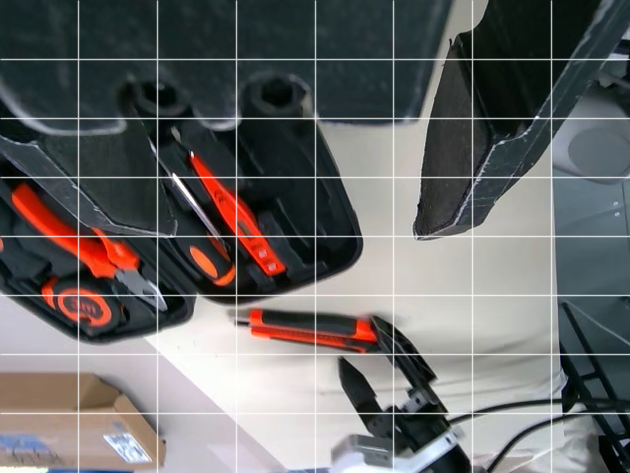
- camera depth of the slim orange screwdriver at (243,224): 266 mm
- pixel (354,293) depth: 329 mm
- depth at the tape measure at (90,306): 317 mm
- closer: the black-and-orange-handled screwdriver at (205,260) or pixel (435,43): pixel (435,43)
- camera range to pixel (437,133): 81 mm
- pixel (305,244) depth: 286 mm
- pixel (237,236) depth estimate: 281 mm
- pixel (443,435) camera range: 295 mm
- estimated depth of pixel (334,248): 283 mm
